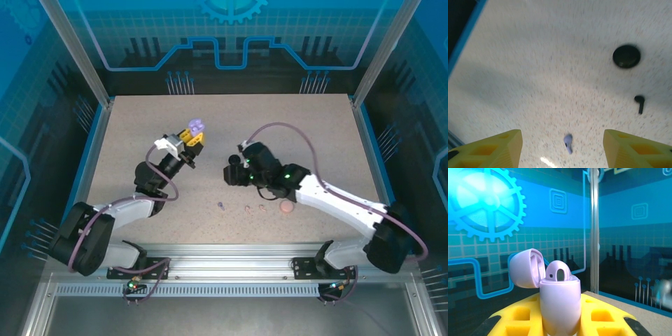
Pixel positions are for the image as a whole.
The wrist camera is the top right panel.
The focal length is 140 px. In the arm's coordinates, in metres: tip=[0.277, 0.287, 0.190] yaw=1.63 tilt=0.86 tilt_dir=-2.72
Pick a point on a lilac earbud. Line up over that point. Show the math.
Lilac earbud: at (568, 143)
Going straight down, the gripper lands at: (599, 133)
Error right in the image ≈ -0.060 m
Error up in the image ≈ -0.019 m
Image right, in the arm's axes = (cos(yaw), sin(yaw)) = (cos(1.63), sin(1.63)) = (-0.059, 0.998)
Image up, in the arm's axes = (-sin(yaw), cos(yaw)) = (-0.998, -0.059)
Move = error right × image right + error up × image up = -0.060 × (-0.059, 0.998) + (-0.019) × (-0.998, -0.059) = (0.023, -0.059) m
Goal = tip + move = (0.277, 0.287) + (0.023, -0.059) = (0.300, 0.228) m
Distance to move = √(0.023² + (-0.059)²) = 0.063 m
Already lined up (within 0.02 m)? 0.063 ≥ 0.02, so no
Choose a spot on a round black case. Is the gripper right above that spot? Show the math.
Round black case: at (626, 56)
Going straight down, the gripper lands at: (599, 133)
Error right in the image ≈ 0.065 m
Error up in the image ≈ 0.134 m
Image right, in the arm's axes = (cos(yaw), sin(yaw)) = (cos(1.63), sin(1.63)) = (-0.059, 0.998)
Image up, in the arm's axes = (-sin(yaw), cos(yaw)) = (-0.998, -0.059)
Move = error right × image right + error up × image up = 0.065 × (-0.059, 0.998) + 0.134 × (-0.998, -0.059) = (-0.138, 0.057) m
Goal = tip + move = (0.277, 0.287) + (-0.138, 0.057) = (0.139, 0.344) m
Distance to move = √((-0.138)² + 0.057²) = 0.149 m
Lined up (within 0.02 m)? 0.149 ≥ 0.02, so no
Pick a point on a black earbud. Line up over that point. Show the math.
Black earbud: at (641, 104)
Going straight down, the gripper lands at: (599, 133)
Error right in the image ≈ 0.075 m
Error up in the image ≈ 0.046 m
Image right, in the arm's axes = (cos(yaw), sin(yaw)) = (cos(1.63), sin(1.63)) = (-0.059, 0.998)
Image up, in the arm's axes = (-sin(yaw), cos(yaw)) = (-0.998, -0.059)
Move = error right × image right + error up × image up = 0.075 × (-0.059, 0.998) + 0.046 × (-0.998, -0.059) = (-0.050, 0.072) m
Goal = tip + move = (0.277, 0.287) + (-0.050, 0.072) = (0.227, 0.359) m
Distance to move = √((-0.050)² + 0.072²) = 0.088 m
Already lined up (within 0.02 m)? 0.088 ≥ 0.02, so no
